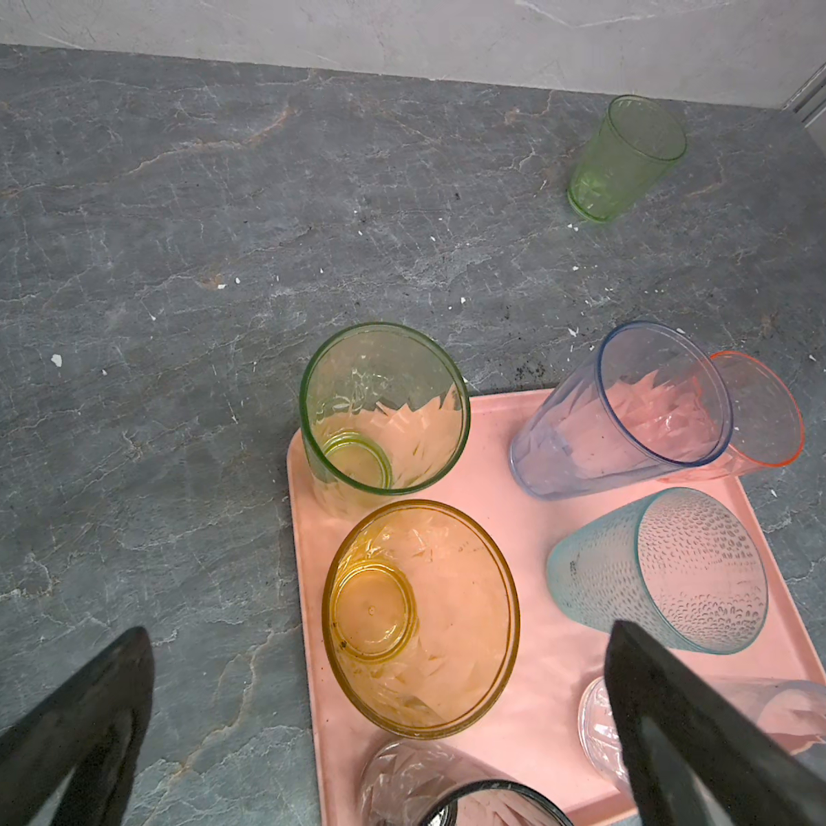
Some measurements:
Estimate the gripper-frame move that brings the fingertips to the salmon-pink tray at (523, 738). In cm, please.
right 9 cm, down 24 cm, forward 11 cm

